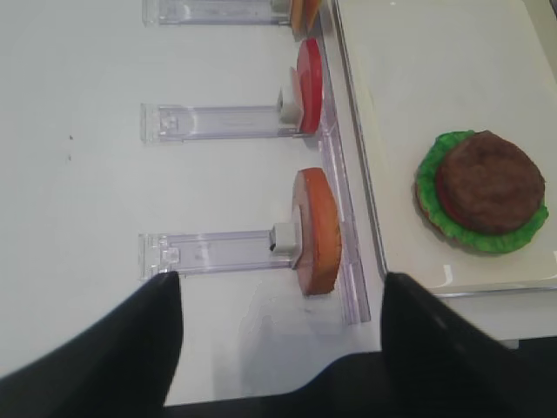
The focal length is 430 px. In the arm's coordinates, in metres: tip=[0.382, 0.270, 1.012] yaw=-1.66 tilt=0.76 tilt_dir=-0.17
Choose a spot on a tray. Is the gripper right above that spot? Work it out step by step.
Tray: at (436, 67)
Where the gripper would land: (256, 335)
Offset right in the image ≈ 0.190 m
Offset up in the image ≈ 0.269 m
Image right, in the arm's axes = (cos(yaw), sin(yaw)) = (cos(-1.66), sin(-1.66)) = (-0.089, -0.996)
Image up, in the arm's axes = (-sin(yaw), cos(yaw)) = (0.996, -0.089)
Move = offset right * image right + offset up * image up = 0.190 * (-0.089, -0.996) + 0.269 * (0.996, -0.089) = (0.251, -0.213) m
Target = tip + move = (0.382, 0.270) + (0.251, -0.213) = (0.633, 0.057) m
Distance to move = sqrt(0.251^2 + (-0.213)^2) = 0.329 m
Lined up (within 0.02 m)? 0.329 >= 0.02, so no
